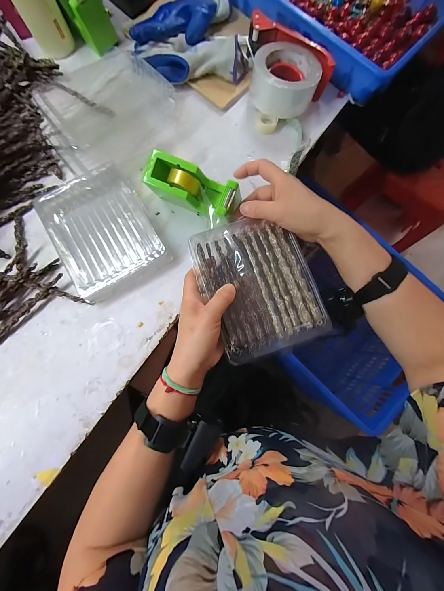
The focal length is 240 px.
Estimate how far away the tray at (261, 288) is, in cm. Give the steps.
Opposite edges: (229, 223), (280, 351)
Real size: about 18.5 cm
Apparent size = sqrt((280 - 229)^2 + (351 - 223)^2) = 138 px
Distance from the camera = focal length * real size / apparent size = 240 * 18.5 / 138 = 32.2 cm
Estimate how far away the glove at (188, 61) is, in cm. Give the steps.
Opposite edges: (139, 54), (245, 48)
Real size: about 18.7 cm
Apparent size = sqrt((245 - 139)^2 + (54 - 48)^2) = 106 px
Distance from the camera = focal length * real size / apparent size = 240 * 18.7 / 106 = 42.3 cm
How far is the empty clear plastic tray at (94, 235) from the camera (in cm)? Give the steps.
Opposite edges: (75, 179), (130, 286)
Real size: about 18.9 cm
Apparent size = sqrt((130 - 75)^2 + (286 - 179)^2) = 120 px
Distance from the camera = focal length * real size / apparent size = 240 * 18.9 / 120 = 37.8 cm
